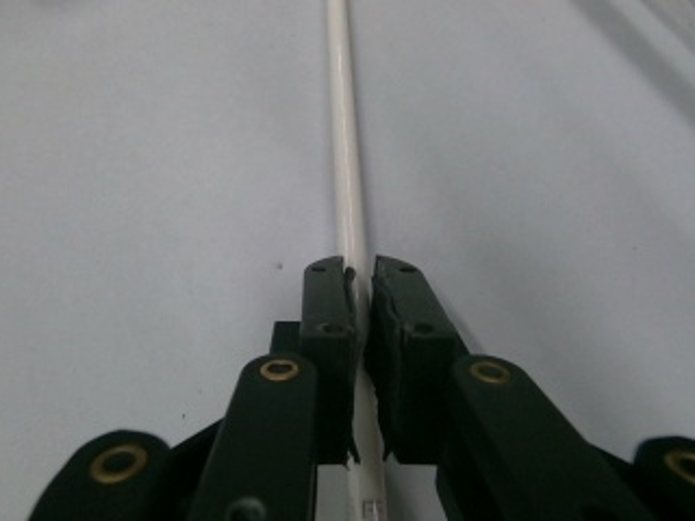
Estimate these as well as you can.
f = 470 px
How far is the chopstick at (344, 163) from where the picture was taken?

Roughly 12.1 cm.

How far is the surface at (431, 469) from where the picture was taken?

Roughly 8.5 cm.

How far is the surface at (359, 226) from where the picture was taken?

Roughly 11.6 cm.

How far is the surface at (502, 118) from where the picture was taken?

Roughly 12.7 cm.

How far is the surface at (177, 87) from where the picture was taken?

Roughly 12.6 cm.

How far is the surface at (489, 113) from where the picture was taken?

Roughly 12.7 cm.

